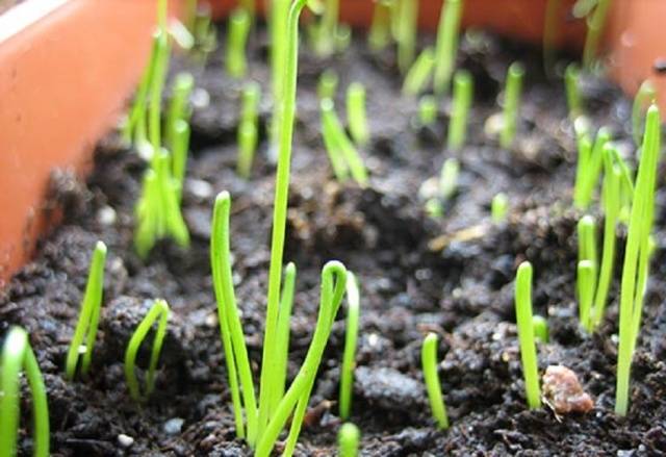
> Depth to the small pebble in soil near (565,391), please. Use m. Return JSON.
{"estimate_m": 0.190}
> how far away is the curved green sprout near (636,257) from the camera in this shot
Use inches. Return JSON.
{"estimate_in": 7.1}
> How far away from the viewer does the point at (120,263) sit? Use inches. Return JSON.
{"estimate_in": 8.7}
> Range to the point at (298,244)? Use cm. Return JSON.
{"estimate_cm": 23.2}
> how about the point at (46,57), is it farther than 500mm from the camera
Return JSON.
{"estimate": false}
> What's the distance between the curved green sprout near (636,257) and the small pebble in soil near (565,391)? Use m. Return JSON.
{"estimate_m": 0.021}
